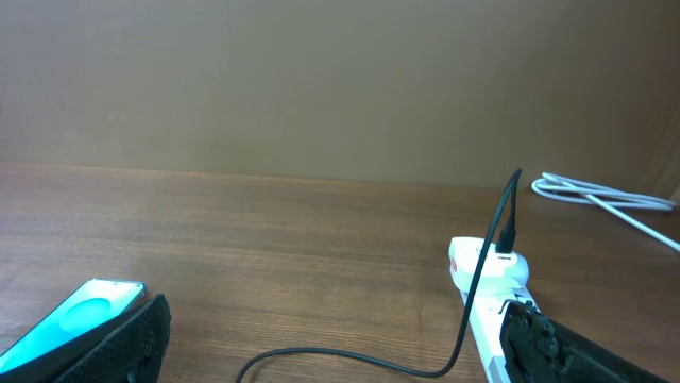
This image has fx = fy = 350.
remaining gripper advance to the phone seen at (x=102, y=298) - 19.2 cm
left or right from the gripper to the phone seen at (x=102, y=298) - Left
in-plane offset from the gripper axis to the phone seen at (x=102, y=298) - Left by 23.5 cm; down by 16.9 cm
